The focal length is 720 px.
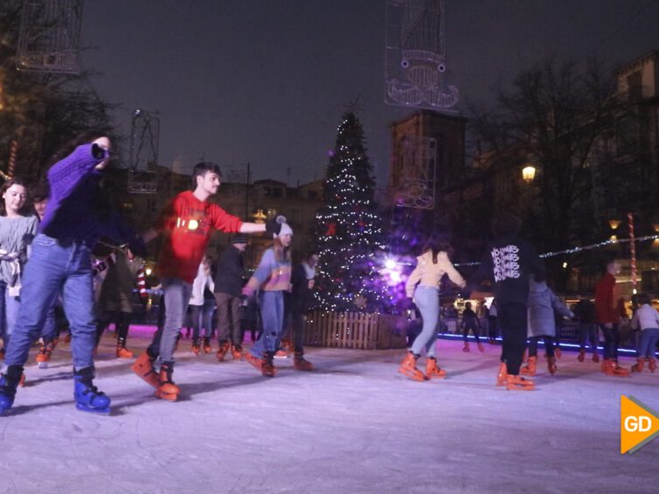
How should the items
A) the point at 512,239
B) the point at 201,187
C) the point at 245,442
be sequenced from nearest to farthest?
the point at 245,442
the point at 201,187
the point at 512,239

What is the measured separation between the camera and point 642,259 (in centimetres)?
3276

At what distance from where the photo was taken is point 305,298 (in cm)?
946

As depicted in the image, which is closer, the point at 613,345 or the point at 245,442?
the point at 245,442

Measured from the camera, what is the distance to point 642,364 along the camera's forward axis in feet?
38.4

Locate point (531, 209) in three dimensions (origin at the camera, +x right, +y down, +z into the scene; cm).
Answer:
(871, -164, 3162)

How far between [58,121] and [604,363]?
19.0 meters

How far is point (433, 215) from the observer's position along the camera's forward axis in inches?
1422

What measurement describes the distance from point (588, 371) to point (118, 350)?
7060 mm

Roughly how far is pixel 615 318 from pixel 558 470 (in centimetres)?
851

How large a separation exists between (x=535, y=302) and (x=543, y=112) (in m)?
23.5

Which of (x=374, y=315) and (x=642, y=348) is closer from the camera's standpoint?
(x=642, y=348)

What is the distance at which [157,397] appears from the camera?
5444 millimetres

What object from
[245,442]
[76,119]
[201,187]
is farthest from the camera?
[76,119]

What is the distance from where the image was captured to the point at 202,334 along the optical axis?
12447mm

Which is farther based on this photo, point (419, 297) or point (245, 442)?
point (419, 297)

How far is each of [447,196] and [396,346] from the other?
43.7 meters

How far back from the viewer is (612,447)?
4.27 meters

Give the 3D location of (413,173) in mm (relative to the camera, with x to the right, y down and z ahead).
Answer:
(1929, -1687, 16624)

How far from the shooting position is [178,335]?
5.62 meters

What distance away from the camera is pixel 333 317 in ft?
55.4

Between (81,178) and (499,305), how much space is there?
4736mm

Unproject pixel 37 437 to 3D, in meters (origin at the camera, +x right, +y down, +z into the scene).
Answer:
(-1.56, 1.02, 3.77)
